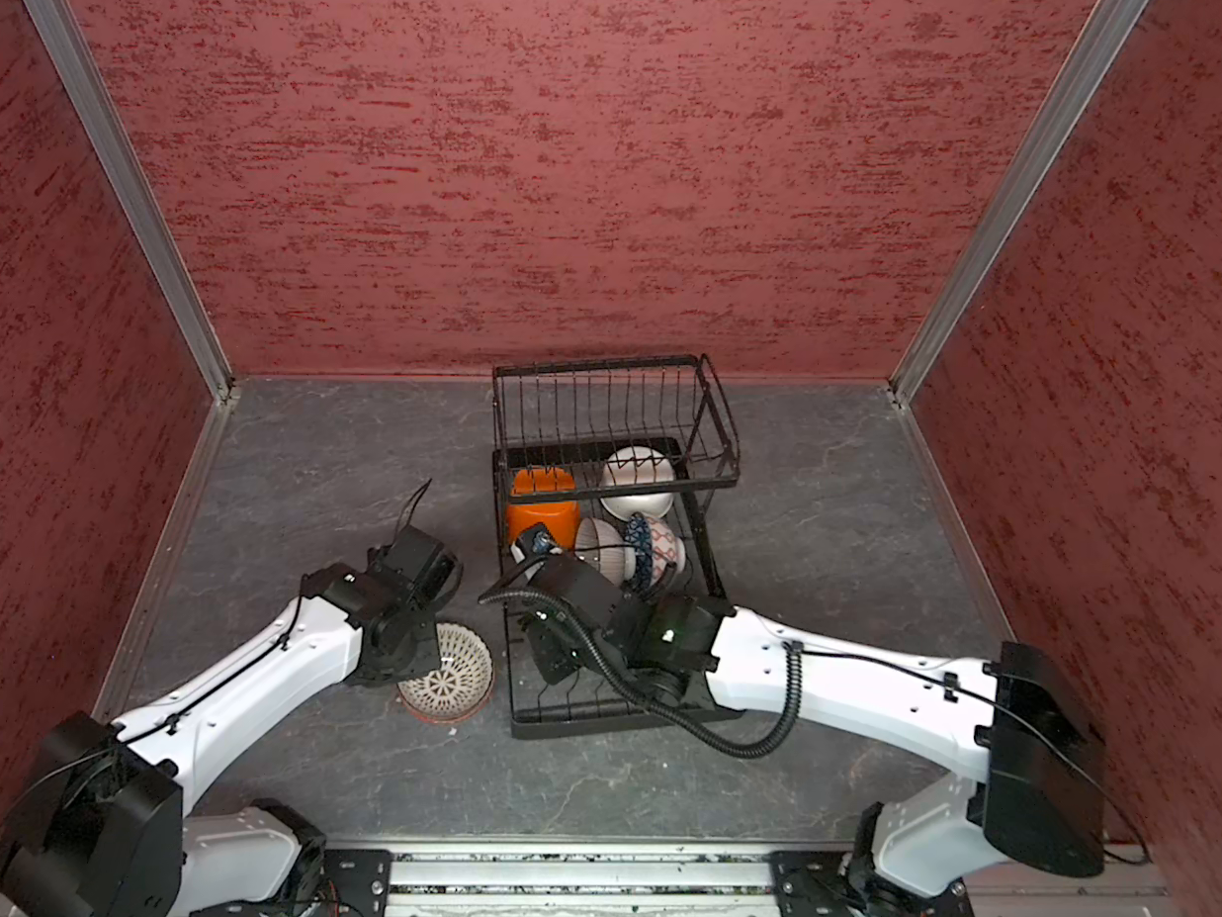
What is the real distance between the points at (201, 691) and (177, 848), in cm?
9.1
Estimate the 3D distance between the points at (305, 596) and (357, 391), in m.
0.69
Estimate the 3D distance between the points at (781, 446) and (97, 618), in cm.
102.0
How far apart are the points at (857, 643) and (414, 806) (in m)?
0.55
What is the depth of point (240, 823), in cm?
59.5
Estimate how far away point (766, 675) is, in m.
0.51
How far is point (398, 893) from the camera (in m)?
0.76
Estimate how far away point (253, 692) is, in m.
0.49
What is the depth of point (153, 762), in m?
0.43
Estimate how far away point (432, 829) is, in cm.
79.2
